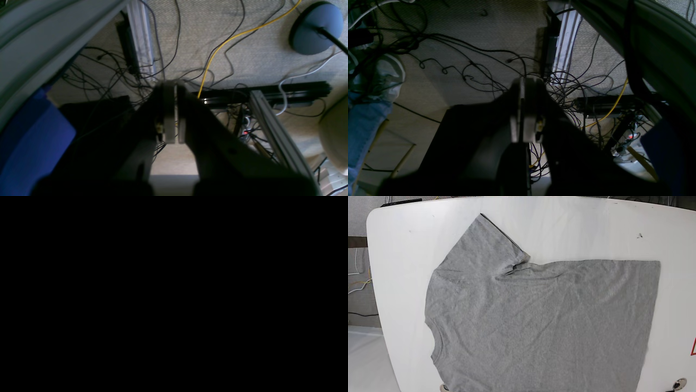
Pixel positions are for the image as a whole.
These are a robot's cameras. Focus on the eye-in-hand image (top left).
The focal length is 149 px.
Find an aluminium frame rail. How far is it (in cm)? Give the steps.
Pixel: (274, 130)
Edge pixels: (269, 142), (287, 132)
Apparent span = √((287 − 269)² + (142 − 132)²) = 21 px
True span ≈ 7.8 cm
Distance from the camera = focal length × true span / apparent span = 149 × 7.8 / 21 = 55.3 cm
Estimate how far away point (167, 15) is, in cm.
55.3
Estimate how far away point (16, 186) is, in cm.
9.5
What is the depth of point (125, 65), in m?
0.70
